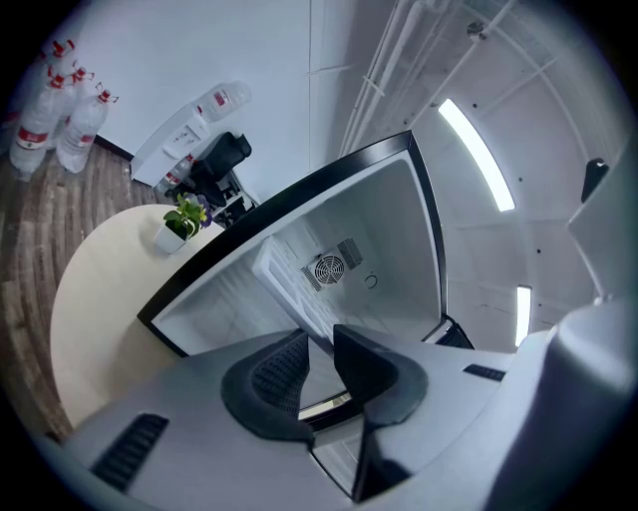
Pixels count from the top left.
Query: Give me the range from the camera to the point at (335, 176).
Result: ~14.1 centimetres
